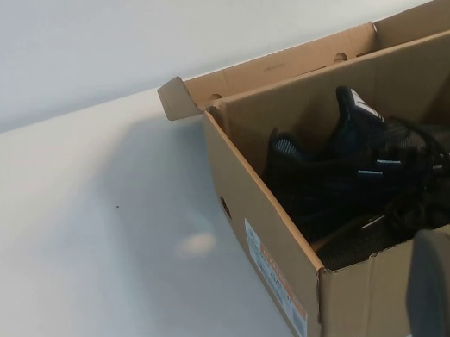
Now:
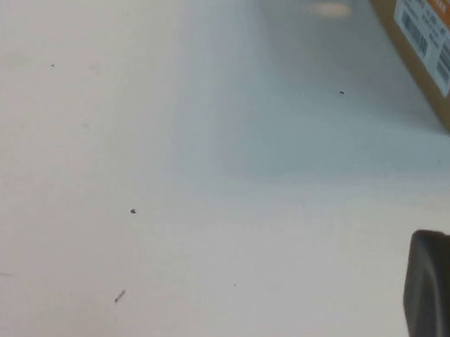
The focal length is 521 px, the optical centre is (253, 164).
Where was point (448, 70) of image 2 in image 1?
[302, 331]
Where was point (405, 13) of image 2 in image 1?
[257, 260]
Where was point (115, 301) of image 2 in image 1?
out of view
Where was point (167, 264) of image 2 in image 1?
out of view
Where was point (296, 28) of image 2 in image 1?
[172, 280]
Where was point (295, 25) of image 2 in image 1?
[170, 276]
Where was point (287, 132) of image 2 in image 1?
out of view
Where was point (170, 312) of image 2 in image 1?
out of view
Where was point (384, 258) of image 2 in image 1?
out of view
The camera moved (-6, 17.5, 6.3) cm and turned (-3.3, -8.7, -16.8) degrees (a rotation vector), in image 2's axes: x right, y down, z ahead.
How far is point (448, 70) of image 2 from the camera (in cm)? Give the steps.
In image 1: (302, 331)
Lens distortion: small
Corrected for the turn = (302, 331) rotated by (3.3, 8.7, 16.8) degrees = (334, 320)
Shift in y = 320 - 70 = 250 px
Pixels from centre = 320 - 164 = 156 px
Depth = (focal length * move down - pixels from centre * move ahead) / shift = (521 * 17.5 - 156 * 6.3) / 250 = (9117.5 - 982.8) / 250 = 8134.7 / 250 = 32.5 cm
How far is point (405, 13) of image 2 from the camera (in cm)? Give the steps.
In image 1: (257, 260)
Lens distortion: small
Corrected for the turn = (257, 260) rotated by (3.3, 8.7, 16.8) degrees = (312, 239)
Shift in y = 239 - 13 = 226 px
Pixels from centre = 239 - 164 = 75 px
Depth = (focal length * move down - pixels from centre * move ahead) / shift = (521 * 17.5 - 75 * 6.3) / 226 = (9117.5 - 472.5) / 226 = 8645 / 226 = 38.3 cm
